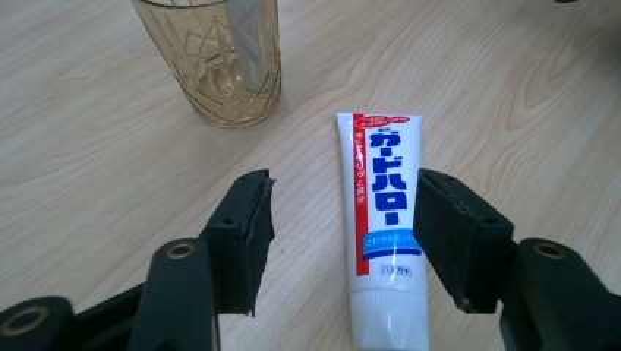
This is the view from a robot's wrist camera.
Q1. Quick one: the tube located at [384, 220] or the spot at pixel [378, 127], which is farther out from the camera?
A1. spot at pixel [378, 127]

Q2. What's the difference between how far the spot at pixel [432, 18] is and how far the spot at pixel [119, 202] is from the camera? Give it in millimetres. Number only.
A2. 77

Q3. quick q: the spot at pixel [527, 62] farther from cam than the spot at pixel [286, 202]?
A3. Yes

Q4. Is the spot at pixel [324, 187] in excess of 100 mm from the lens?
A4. Yes

